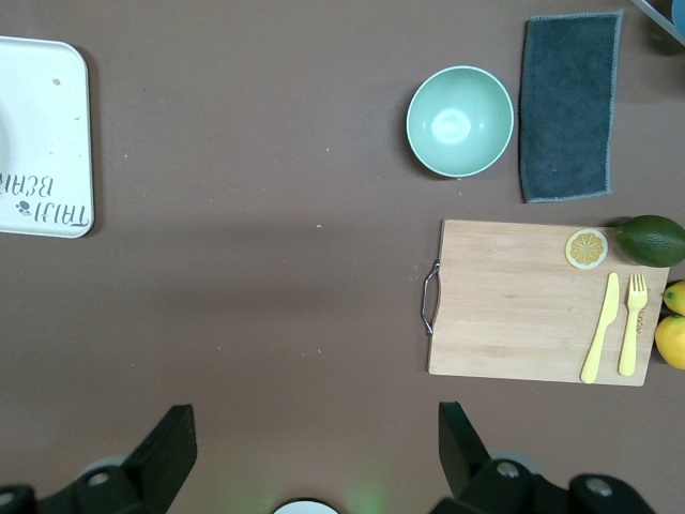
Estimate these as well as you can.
Check whether the distance from the camera to the mint-green bowl near <459, 121> is below 300 millimeters.
No.
Could you figure out which of pixel <457, 89> and pixel <380, 405> is farther away?
Pixel <380, 405>.
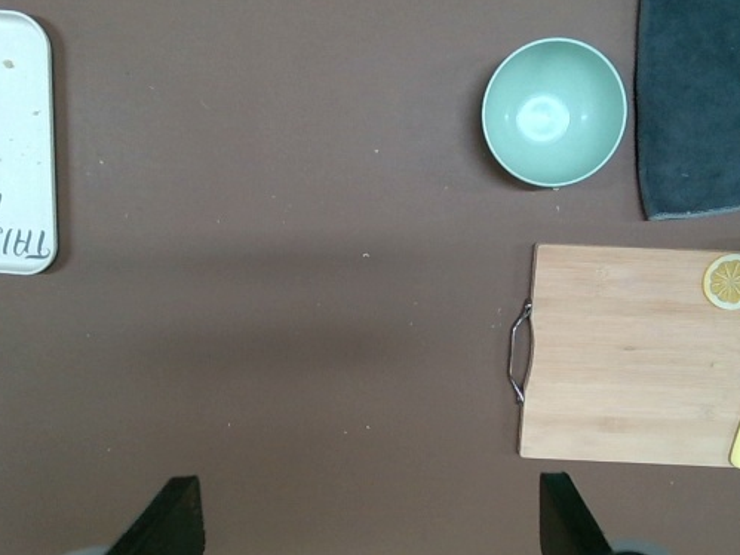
Check whether the distance from the camera to the cutting board near <644, 352> is below 920 millimeters.
Yes.
